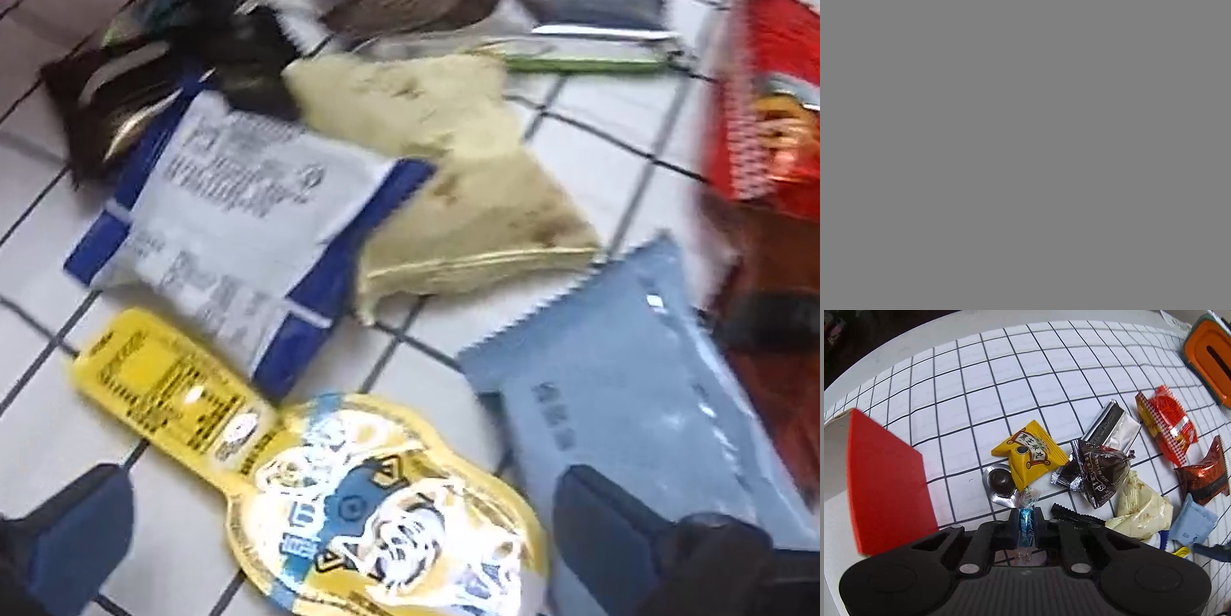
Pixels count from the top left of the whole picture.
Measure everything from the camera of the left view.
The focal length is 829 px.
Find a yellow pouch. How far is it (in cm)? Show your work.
Pixel: (367, 518)
Opposite edges: (260, 591), (345, 394)
Size in pixels = sqrt((345 - 260)^2 + (591 - 394)^2) = 215 px
Real size: about 4.9 cm
Distance = focal length * real size / size in pixels = 829 * 4.9 / 215 = 18.9 cm
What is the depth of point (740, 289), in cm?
18.5
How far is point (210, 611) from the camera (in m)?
0.172
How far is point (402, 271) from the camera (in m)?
0.196
